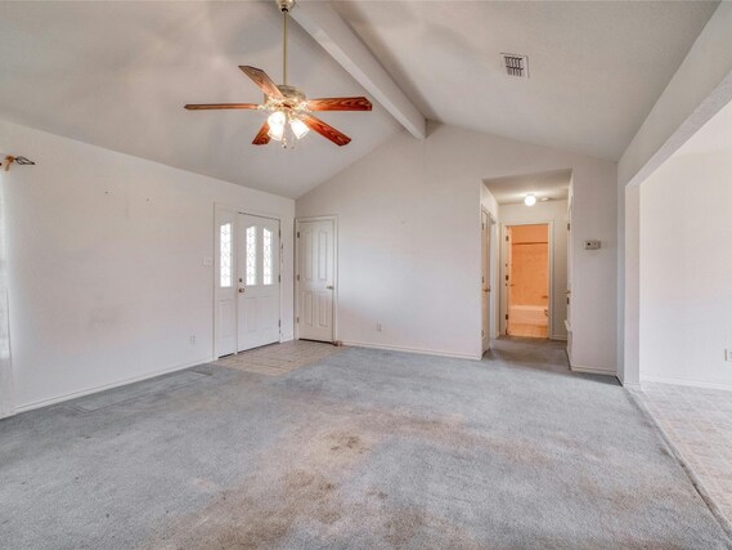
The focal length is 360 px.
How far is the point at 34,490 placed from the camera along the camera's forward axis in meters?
2.02

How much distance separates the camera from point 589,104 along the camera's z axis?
3.17 metres

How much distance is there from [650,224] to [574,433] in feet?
8.67

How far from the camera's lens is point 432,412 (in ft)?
10.6

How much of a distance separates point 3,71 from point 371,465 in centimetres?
381

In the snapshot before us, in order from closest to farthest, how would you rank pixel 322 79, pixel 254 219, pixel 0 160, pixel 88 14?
pixel 88 14 < pixel 0 160 < pixel 322 79 < pixel 254 219

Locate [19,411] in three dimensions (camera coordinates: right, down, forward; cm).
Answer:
(-303, 119, 302)

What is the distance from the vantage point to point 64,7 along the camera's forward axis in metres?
2.22

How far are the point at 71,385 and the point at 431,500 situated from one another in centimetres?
349

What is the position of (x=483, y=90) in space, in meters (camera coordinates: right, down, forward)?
(1.13, -1.79, 3.55)

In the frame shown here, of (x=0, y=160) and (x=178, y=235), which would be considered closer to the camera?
(x=0, y=160)

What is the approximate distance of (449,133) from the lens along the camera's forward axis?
516cm

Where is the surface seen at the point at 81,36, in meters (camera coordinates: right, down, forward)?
(-2.00, -1.67, 2.45)

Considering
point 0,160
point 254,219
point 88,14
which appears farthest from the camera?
point 254,219

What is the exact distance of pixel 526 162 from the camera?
4761 millimetres

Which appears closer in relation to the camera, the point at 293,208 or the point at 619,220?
the point at 619,220

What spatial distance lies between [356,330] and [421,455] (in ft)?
11.2

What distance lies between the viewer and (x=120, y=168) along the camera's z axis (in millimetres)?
3757

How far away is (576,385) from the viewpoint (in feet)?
13.1

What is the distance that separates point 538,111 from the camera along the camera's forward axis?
3621 mm

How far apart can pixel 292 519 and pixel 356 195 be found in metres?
4.74

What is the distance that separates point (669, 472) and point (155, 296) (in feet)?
15.8

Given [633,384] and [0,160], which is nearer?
[0,160]
